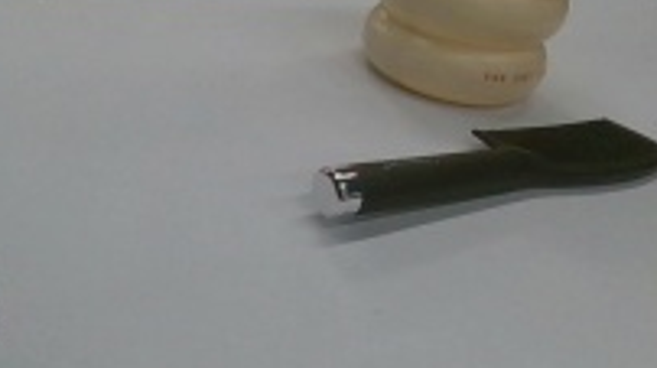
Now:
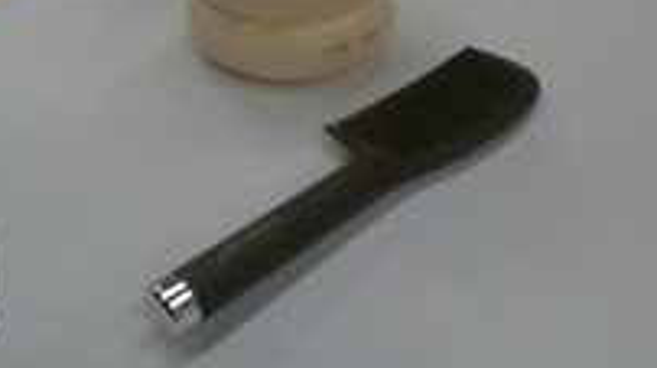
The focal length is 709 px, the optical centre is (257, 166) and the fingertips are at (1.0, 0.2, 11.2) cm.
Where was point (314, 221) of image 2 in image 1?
[465, 178]
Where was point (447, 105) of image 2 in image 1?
[584, 145]
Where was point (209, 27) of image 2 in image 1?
[382, 42]
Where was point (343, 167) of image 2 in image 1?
[493, 151]
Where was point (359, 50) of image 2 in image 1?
[511, 86]
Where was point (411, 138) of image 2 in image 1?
[552, 154]
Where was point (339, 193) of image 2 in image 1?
[491, 163]
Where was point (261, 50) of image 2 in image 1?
[428, 63]
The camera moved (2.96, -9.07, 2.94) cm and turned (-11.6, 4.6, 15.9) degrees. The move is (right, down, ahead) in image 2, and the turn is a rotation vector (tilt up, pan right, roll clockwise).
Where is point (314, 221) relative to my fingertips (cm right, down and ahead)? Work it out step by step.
In image 1: (465, 178)
Lens distortion: small
Corrected for the turn = (465, 178) rotated by (11.6, -4.6, -15.9) degrees = (385, -15)
Shift in y = -15 - 221 = -236 px
Pixels from centre = -15 - 166 = -181 px
Depth = (focal length · move down - pixels from centre · move ahead) / shift = (709 · (-9.07) - (-181) · 2.94) / (-236) = (-6430.63 - (-532.14)) / (-236) = -5898.49 / (-236) = 25.0 cm
Right of the camera = (x - centre x) · depth / focal length = (314 - 257) · 25.0 / 709 = 2.0 cm
Down from the camera = (y - centre y) · depth / focal length = (221 - 166) · 25.0 / 709 = 1.9 cm
Offset = (right, down, depth) - fingertips = (2.0, 1.9, 25.0) - (1.0, 0.2, 11.2) = (1.0, 1.7, 13.8) cm
If I closed now, would that point be between the fingertips? no
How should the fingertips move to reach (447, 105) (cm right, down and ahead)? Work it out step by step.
In image 1: (584, 145)
Lens distortion: small
Corrected for the turn = (584, 145) rotated by (11.6, -4.6, -15.9) degrees = (491, -80)
Shift in y = -80 - 105 = -185 px
Pixels from centre = -80 - 166 = -246 px
Depth = (focal length · move down - pixels from centre · move ahead) / shift = (709 · (-9.07) - (-246) · 2.94) / (-185) = (-6430.63 - (-723.24)) / (-185) = -5707.39 / (-185) = 30.9 cm
Right of the camera = (x - centre x) · depth / focal length = (447 - 257) · 30.9 / 709 = 8.3 cm
Down from the camera = (y - centre y) · depth / focal length = (105 - 166) · 30.9 / 709 = -2.7 cm
Offset = (right, down, depth) - fingertips = (8.3, -2.7, 30.9) - (1.0, 0.2, 11.2) = (7.3, -2.9, 19.7) cm
If I closed now, would that point be between the fingertips? no
